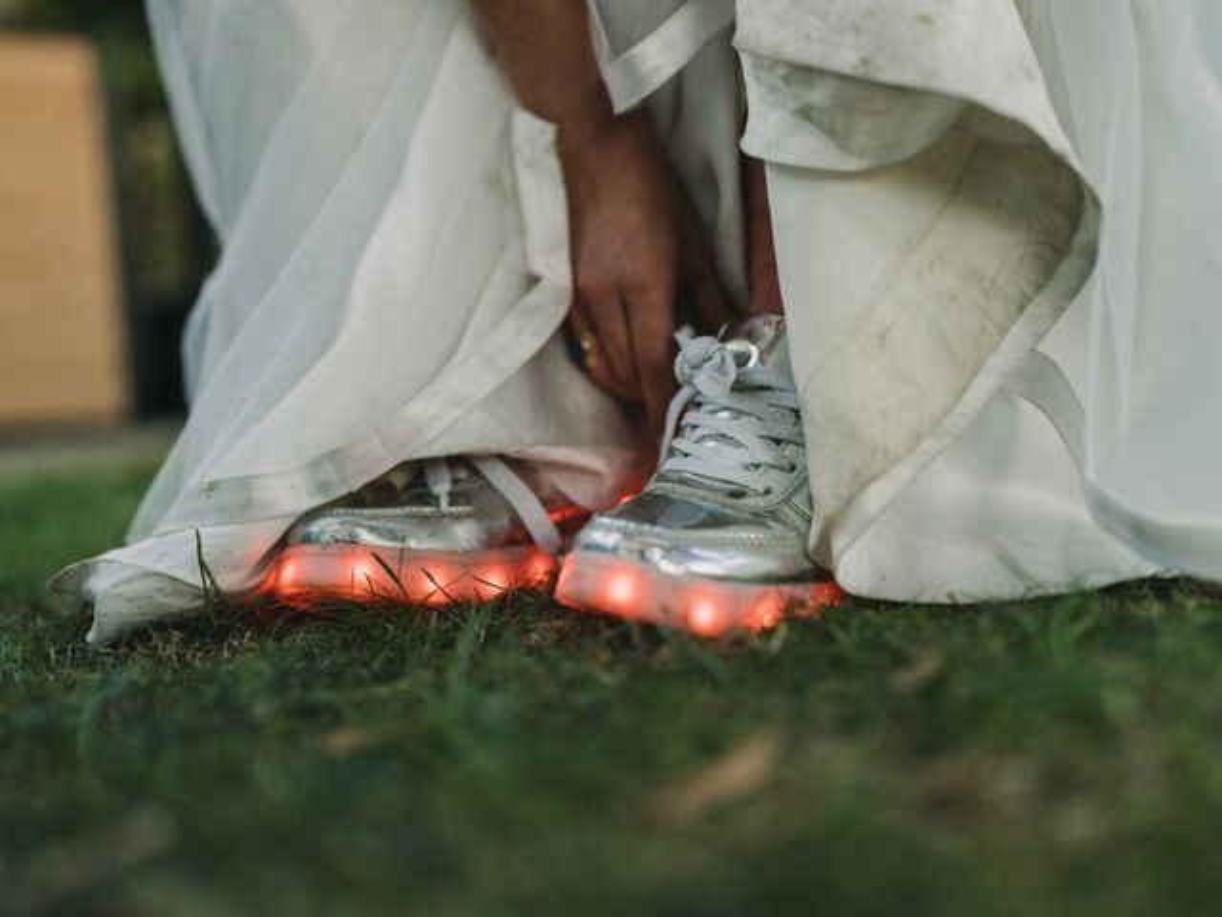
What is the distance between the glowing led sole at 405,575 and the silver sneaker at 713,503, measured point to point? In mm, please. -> 156 mm
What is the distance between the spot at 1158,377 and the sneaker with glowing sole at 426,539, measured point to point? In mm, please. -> 345 mm
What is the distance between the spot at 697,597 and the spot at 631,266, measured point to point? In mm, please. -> 214 mm
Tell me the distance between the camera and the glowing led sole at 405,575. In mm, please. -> 977 mm
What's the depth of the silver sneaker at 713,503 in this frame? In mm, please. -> 917 mm
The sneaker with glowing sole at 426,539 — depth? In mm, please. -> 987 mm
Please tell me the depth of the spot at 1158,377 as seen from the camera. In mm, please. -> 965 mm
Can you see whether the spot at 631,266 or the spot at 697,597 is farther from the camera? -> the spot at 631,266
